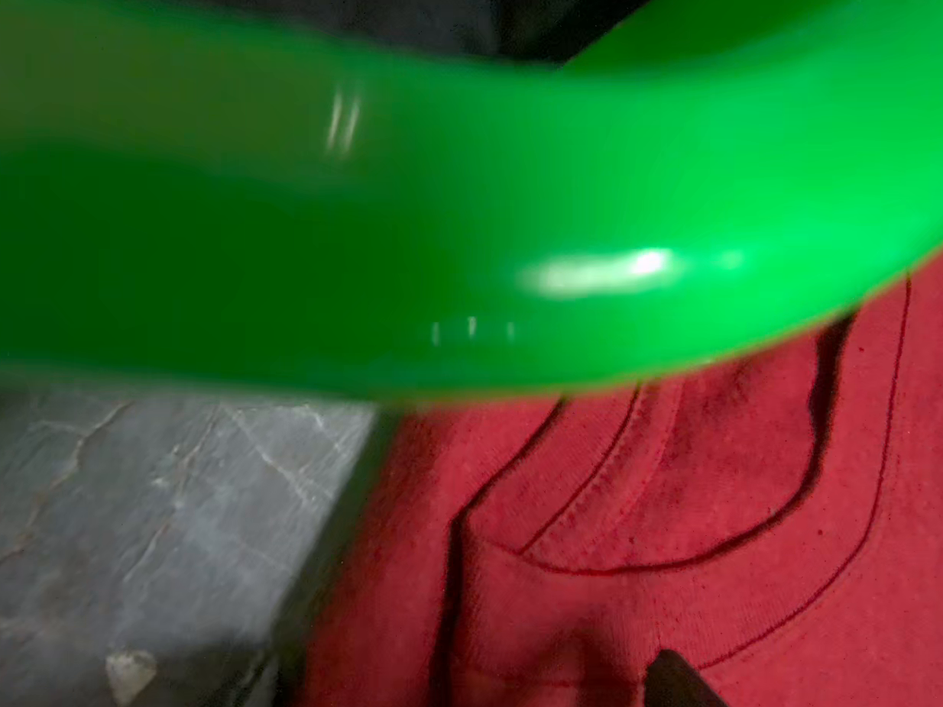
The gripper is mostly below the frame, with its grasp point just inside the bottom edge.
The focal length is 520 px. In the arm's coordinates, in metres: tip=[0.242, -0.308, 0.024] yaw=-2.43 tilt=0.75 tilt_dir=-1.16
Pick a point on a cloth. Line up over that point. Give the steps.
Cloth: pixel (880, 514)
Where the gripper would land: (455, 668)
Error right in the image ≈ 0.104 m
Error up in the image ≈ 0.027 m
Image right, in the arm's axes = (cos(yaw), sin(yaw)) = (cos(-2.43), sin(-2.43)) = (-0.757, -0.653)
Image up, in the arm's axes = (-sin(yaw), cos(yaw)) = (0.653, -0.757)
Move = error right × image right + error up × image up = 0.104 × (-0.757, -0.653) + 0.027 × (0.653, -0.757) = (-0.061, -0.088) m
Goal = tip + move = (0.242, -0.308) + (-0.061, -0.088) = (0.181, -0.396) m
Distance to move = √((-0.061)² + (-0.088)²) = 0.107 m
Lined up already (within 0.02 m)? 0.107 ≥ 0.02, so no
